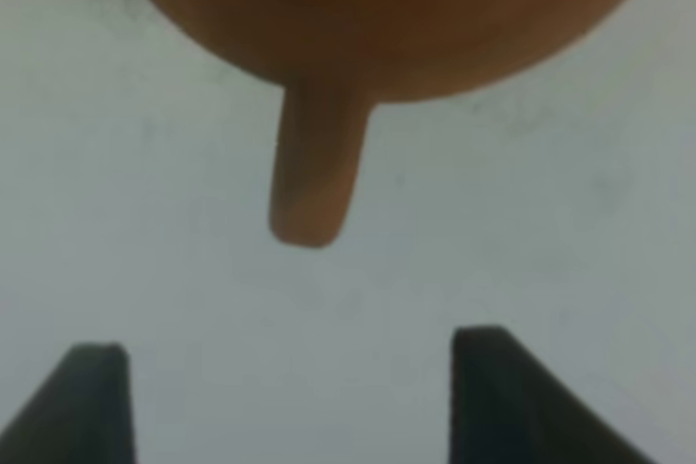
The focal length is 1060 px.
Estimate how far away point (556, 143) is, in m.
0.218
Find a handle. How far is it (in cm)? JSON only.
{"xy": [324, 118], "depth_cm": 15.5}
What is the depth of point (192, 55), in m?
0.223
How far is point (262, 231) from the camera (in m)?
0.239
